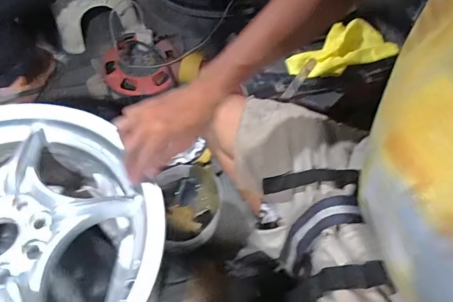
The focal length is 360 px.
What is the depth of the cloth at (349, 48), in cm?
79.9
